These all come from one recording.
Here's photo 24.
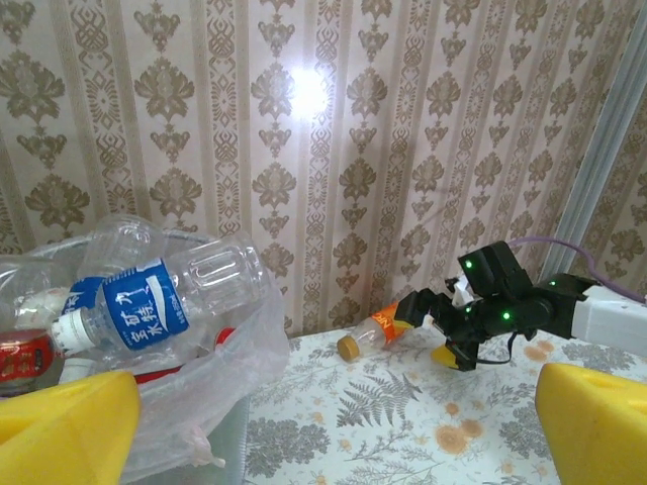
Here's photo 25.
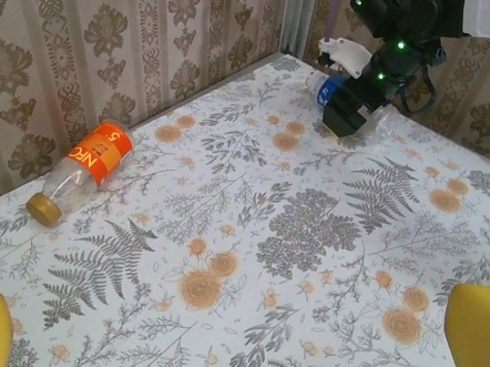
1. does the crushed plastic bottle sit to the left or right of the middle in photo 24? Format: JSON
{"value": "left"}
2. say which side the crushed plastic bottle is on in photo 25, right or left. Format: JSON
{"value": "left"}
